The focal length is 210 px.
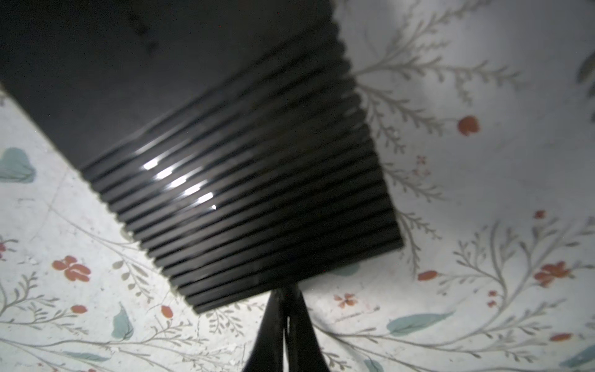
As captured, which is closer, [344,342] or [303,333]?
[303,333]

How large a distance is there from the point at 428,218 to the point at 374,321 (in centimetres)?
6.0

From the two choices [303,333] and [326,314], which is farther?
[326,314]

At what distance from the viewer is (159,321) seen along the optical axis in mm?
114

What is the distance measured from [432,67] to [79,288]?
0.572ft

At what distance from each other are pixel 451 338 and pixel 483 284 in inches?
1.47

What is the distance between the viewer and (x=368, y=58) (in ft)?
0.20

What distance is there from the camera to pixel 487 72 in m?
0.06

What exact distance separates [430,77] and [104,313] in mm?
179

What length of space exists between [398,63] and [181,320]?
0.476 ft

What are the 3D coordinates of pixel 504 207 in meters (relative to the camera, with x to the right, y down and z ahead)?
(0.081, 0.009, 0.077)

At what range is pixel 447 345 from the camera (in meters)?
0.11

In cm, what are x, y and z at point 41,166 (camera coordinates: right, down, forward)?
(-9.3, -0.5, 7.9)

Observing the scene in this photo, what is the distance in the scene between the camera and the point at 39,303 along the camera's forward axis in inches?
4.44

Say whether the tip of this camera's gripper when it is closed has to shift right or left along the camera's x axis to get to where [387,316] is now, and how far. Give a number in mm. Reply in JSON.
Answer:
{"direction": "right", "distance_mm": 51}

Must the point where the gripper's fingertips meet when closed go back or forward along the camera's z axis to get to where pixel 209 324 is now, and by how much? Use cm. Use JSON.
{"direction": "forward", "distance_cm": 1.9}

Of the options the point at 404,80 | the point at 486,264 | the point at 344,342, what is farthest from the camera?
the point at 344,342

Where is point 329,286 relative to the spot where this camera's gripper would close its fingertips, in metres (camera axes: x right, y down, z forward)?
(0.021, -0.004, 0.003)

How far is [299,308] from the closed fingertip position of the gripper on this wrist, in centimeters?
1.8

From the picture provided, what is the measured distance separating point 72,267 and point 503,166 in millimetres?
185

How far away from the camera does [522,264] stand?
3.45 inches

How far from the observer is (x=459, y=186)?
0.07 m

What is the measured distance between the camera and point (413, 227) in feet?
0.27

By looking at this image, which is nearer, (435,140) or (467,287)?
(435,140)

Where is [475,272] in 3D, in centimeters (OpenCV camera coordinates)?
(8.2, 3.7, 9.1)

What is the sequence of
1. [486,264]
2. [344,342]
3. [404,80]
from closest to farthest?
[404,80] < [486,264] < [344,342]

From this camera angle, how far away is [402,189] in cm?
7.6
